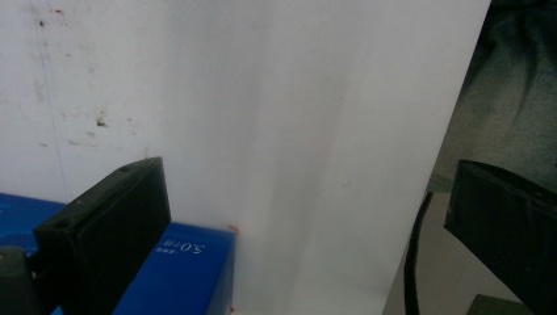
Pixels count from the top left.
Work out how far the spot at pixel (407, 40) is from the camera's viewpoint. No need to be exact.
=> The spot at pixel (407, 40) sits 18 cm from the camera.
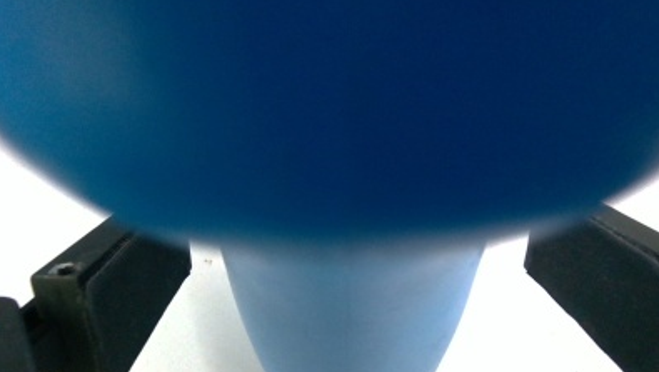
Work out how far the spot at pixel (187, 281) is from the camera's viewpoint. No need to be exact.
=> The spot at pixel (187, 281) sits 16 cm from the camera.
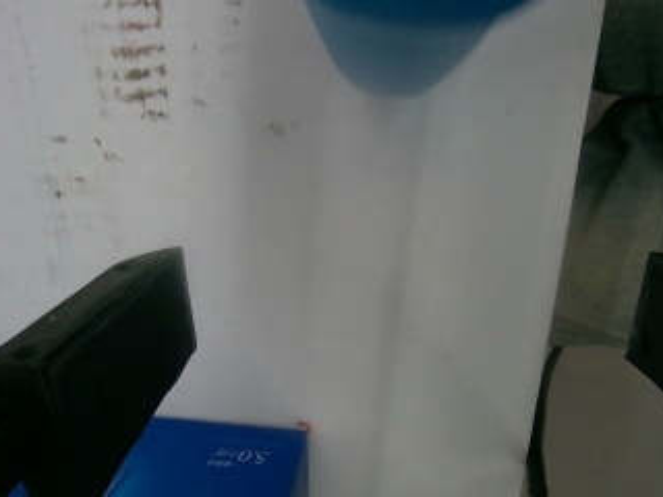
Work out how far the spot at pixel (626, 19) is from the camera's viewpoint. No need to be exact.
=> The spot at pixel (626, 19) sits 31 cm from the camera.
